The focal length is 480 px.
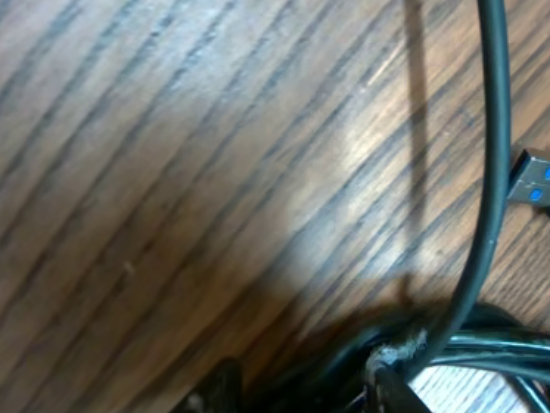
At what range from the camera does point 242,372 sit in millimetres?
104

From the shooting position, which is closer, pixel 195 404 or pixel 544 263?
pixel 195 404

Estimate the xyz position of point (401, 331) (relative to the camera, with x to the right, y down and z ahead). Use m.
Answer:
(0.029, 0.028, 0.107)

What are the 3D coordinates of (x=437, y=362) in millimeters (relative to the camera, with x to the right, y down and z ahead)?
(37, 36, 107)

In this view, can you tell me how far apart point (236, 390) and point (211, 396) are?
16 mm

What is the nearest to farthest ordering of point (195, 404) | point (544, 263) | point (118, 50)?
point (195, 404) → point (118, 50) → point (544, 263)

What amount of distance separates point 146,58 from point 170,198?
2.7 cm

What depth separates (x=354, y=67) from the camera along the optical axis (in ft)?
0.33

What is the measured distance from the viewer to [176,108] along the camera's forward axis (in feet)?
0.31

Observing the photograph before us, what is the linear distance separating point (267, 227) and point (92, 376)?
47 mm

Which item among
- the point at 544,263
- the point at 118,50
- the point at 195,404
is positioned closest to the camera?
the point at 195,404

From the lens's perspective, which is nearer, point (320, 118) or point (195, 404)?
point (195, 404)

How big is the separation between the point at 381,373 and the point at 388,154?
0.05 m

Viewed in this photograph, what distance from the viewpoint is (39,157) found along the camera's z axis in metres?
0.09

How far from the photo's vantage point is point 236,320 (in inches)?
4.05

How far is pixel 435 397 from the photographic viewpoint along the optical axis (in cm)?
11.3

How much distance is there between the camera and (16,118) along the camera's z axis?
0.300ft

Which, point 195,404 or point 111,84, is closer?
point 195,404

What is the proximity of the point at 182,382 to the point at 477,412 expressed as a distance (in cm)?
7.3

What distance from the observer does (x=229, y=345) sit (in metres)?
0.10

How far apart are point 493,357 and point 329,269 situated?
0.04 metres

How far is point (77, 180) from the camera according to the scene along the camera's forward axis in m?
0.09

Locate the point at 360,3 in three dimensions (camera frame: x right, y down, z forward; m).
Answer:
(0.018, -0.042, 0.098)
